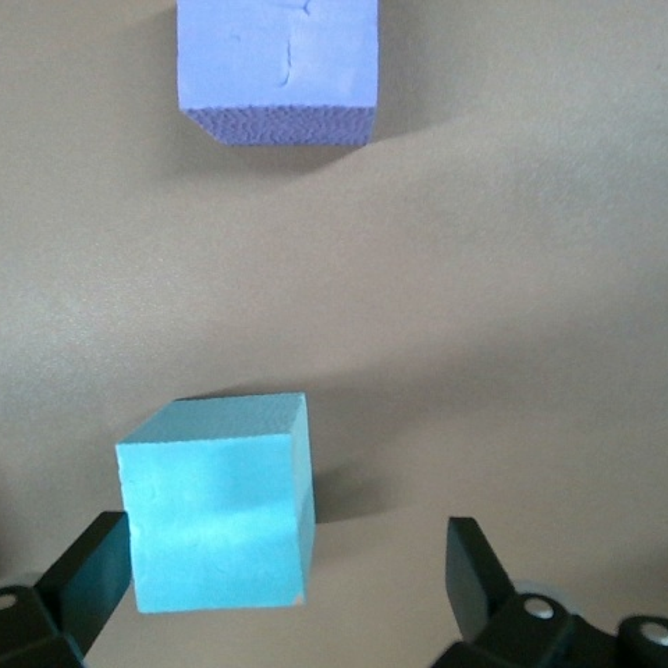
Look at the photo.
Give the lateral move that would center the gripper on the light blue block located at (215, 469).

left 25 millimetres

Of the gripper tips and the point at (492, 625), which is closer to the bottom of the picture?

the point at (492, 625)

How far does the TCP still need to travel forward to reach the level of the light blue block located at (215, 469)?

12 millimetres

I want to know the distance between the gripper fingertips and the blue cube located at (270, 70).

140 millimetres

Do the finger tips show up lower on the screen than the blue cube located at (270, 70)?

yes

